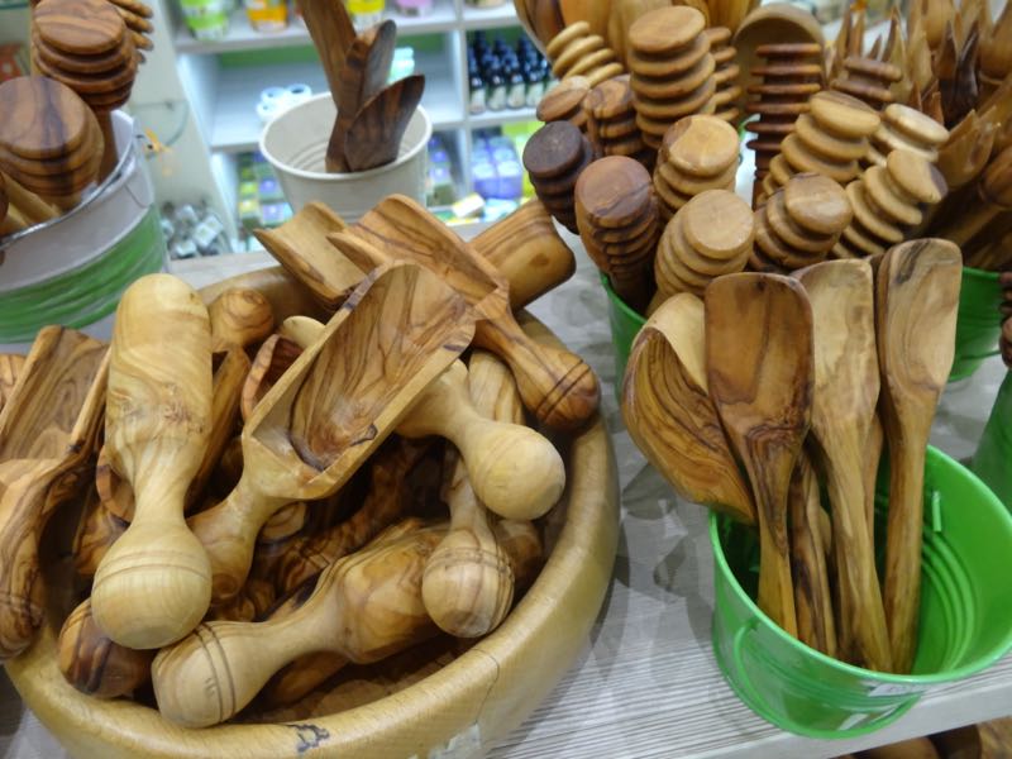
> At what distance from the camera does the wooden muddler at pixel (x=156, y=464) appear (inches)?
22.9 in
